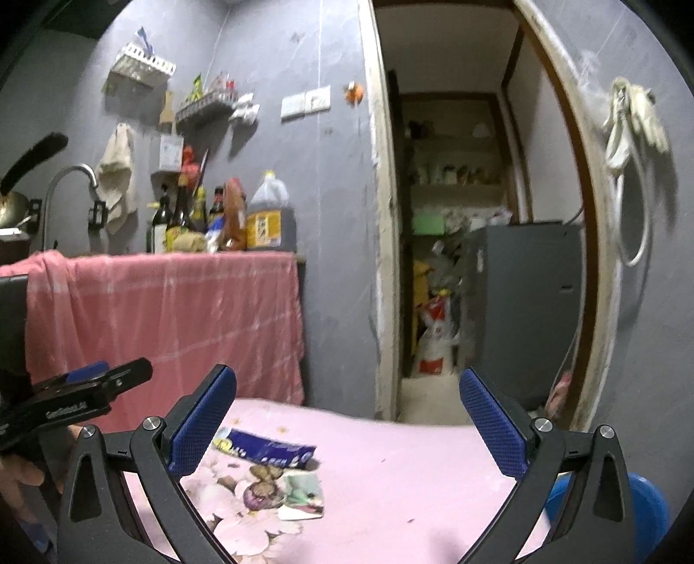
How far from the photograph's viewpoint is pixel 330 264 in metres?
0.74

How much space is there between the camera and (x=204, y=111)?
2.412 ft

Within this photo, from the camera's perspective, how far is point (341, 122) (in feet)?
2.24

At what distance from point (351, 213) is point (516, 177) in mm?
1577

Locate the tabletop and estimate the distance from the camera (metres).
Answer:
(404, 469), 0.237 metres

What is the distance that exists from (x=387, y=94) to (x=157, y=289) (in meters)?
0.84

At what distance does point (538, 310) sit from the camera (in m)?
0.89

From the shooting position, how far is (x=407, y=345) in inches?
61.33

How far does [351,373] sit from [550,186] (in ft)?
4.72

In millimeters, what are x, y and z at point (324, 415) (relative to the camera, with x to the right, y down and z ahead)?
(-29, 186, 362)

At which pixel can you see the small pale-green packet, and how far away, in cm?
(304, 497), 20.2 cm

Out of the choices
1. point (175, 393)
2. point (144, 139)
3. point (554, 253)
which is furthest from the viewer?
point (554, 253)

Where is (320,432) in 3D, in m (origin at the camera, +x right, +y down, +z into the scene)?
(-0.032, 0.191, 0.317)

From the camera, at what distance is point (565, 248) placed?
83.3cm

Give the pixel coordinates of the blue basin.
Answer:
(646,503)

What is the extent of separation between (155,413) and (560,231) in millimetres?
1375

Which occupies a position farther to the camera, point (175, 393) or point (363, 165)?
point (363, 165)

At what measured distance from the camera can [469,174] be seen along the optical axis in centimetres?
171.9

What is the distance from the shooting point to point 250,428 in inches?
12.16

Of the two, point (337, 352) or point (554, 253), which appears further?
point (554, 253)
